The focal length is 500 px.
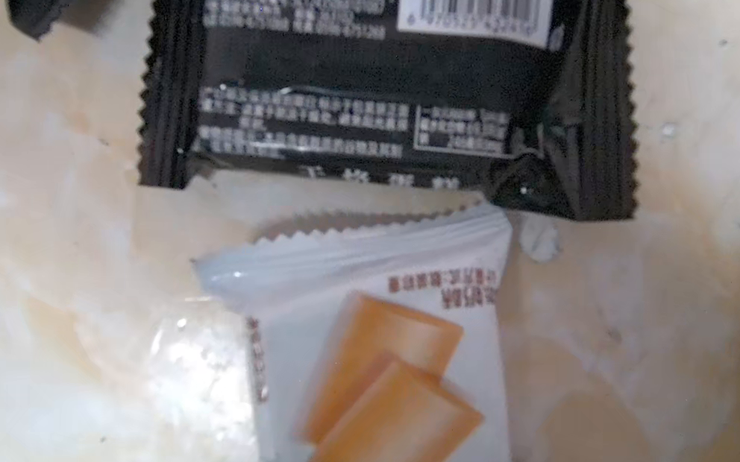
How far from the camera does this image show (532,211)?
0.298 ft

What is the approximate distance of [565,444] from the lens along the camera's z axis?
9.8 cm

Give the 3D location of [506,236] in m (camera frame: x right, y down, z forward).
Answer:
(0.025, 0.001, 0.091)

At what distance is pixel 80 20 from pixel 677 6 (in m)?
0.120

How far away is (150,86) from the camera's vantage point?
93mm

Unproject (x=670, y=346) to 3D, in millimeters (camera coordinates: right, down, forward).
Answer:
(60, 22, 98)

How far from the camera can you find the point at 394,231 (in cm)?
8.9

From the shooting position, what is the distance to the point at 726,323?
9.7 cm

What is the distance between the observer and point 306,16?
0.087 m

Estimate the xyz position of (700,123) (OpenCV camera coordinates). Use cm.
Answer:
(6.7, -2.0, 9.8)

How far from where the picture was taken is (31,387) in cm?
10.3

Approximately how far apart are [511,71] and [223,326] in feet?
0.231

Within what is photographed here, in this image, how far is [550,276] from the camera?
0.099 meters

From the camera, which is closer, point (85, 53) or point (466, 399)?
point (466, 399)

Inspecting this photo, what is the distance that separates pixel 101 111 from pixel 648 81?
0.110 m

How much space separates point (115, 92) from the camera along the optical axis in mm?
102

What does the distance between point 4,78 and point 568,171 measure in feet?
0.364

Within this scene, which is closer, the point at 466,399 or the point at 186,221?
the point at 466,399

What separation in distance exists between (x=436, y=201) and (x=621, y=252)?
0.125 ft

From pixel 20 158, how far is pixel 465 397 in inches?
3.79
